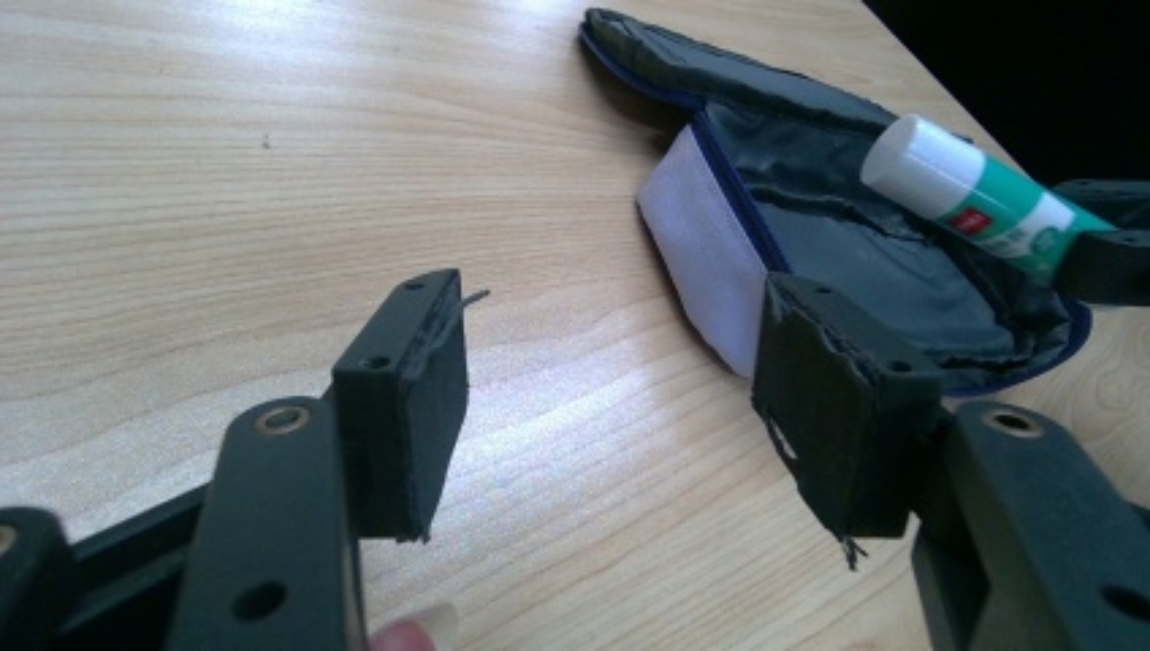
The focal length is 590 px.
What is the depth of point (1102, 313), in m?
0.413
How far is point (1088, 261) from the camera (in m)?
0.184
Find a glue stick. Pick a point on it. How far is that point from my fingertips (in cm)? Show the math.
Where the fingertips would meet: at (601, 300), depth ≈ 10.8 cm
Glue stick: at (928, 169), depth ≈ 18.5 cm
Ahead = object depth - fingertip depth = 18.5 - 10.8 = 7.7 cm
Right of the fingertips ≈ 10.7 cm
Down from the fingertips ≈ -4.5 cm
Total distance = √(ahead² + right² + down²) = √(7.7² + 10.7² + (-4.5)²) = 13.9 cm
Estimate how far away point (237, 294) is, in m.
0.150
